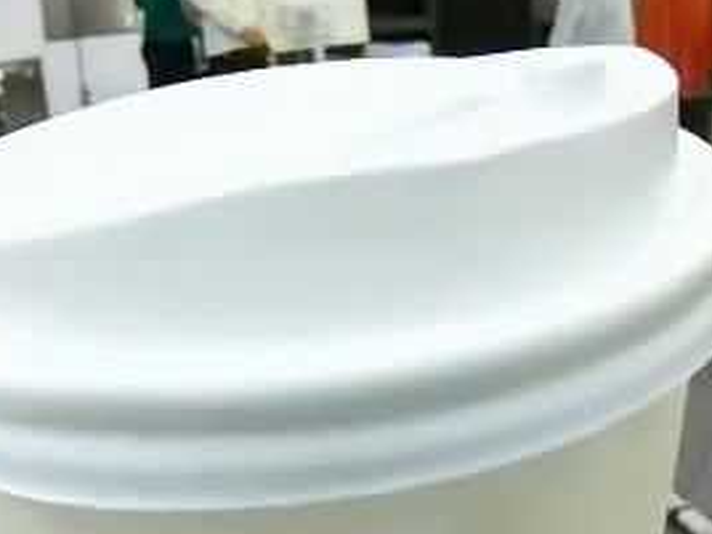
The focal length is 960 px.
### How far away from the viewer does the spot at x=298, y=6 sit? I need it in m. No need to be exact.
5.1 metres

### Using depth, how far is the spot at x=171, y=51 from the spot at x=290, y=1? I need it in m. No need to be exact.
0.8 metres

### depth of the spot at x=381, y=27
I need it in m. No need to be exact.
6.8 metres

### What distance separates the spot at x=51, y=67 from the spot at x=381, y=27? I need it in m. No need to be exact.
2.3 metres

### How far into the scene is the spot at x=354, y=46, counting from the camera? I need it in m. No need to be exact.
5.3 metres

### If you measured from the camera, would the spot at x=290, y=1 or the spot at x=75, y=41 be closer?
the spot at x=290, y=1

### How far away from the viewer does the spot at x=171, y=51 sit? I need it in m. No need to be exact.
4.6 metres

